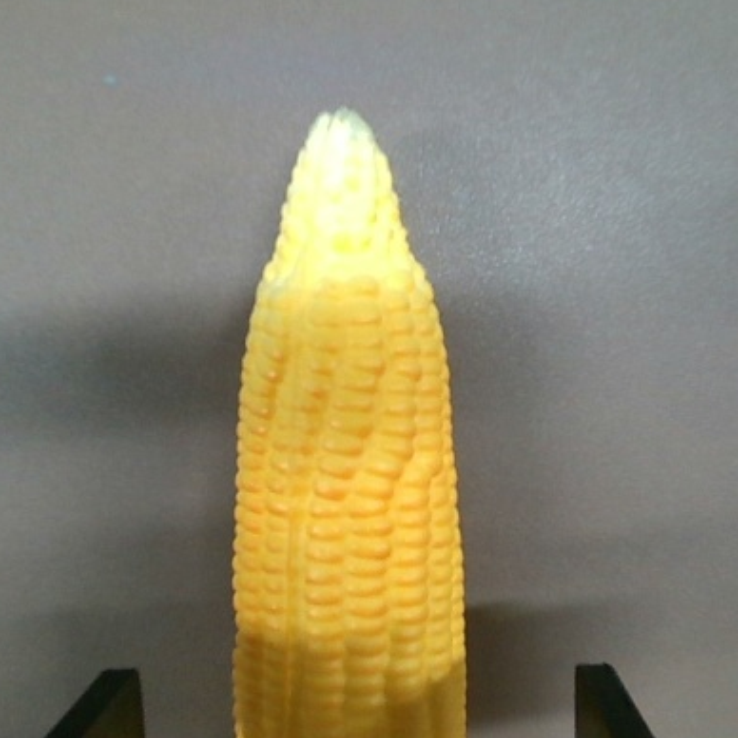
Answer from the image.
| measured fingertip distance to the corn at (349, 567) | 3.9 cm |
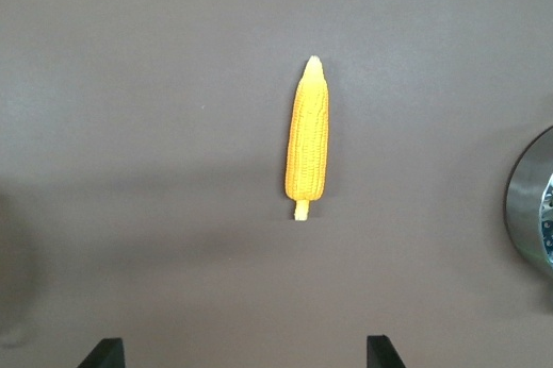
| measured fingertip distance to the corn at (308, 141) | 37.4 cm |
